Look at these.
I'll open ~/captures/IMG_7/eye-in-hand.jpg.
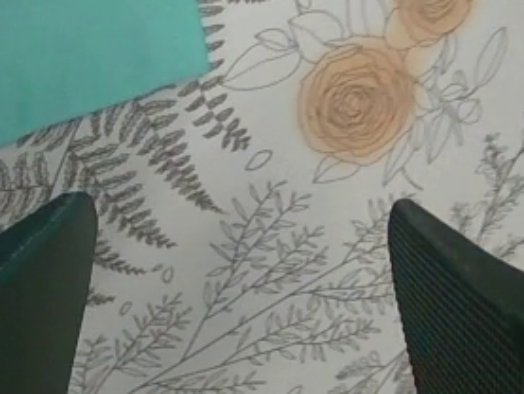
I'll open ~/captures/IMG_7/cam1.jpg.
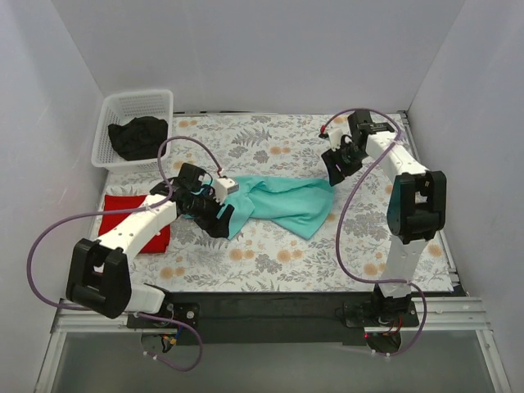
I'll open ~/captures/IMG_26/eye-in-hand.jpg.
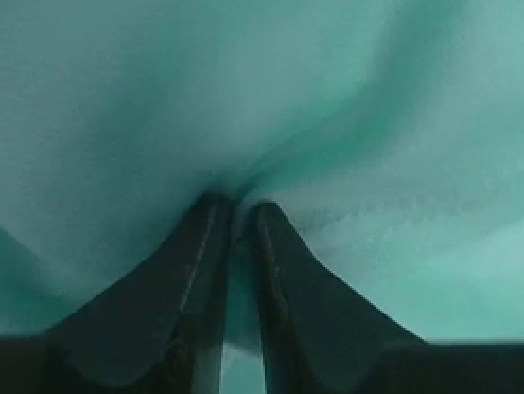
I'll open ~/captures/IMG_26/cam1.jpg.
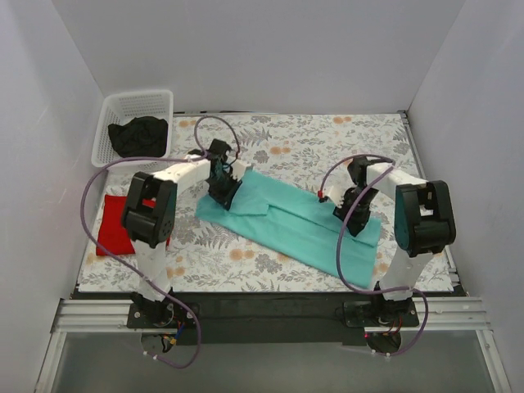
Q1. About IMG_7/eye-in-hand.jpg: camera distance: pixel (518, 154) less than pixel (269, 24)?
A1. nope

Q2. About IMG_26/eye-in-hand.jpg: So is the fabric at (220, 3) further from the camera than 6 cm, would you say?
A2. yep

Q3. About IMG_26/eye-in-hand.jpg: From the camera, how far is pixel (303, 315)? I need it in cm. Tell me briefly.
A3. The camera sees pixel (303, 315) at a depth of 8.9 cm.

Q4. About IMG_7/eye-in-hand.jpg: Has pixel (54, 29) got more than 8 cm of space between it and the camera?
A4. yep

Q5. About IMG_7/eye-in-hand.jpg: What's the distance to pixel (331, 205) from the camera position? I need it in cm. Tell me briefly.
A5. Looking through the camera, pixel (331, 205) is about 24.4 cm away.

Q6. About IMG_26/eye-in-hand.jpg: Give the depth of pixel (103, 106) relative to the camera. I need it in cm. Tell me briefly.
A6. The camera depth at pixel (103, 106) is 14.1 cm.

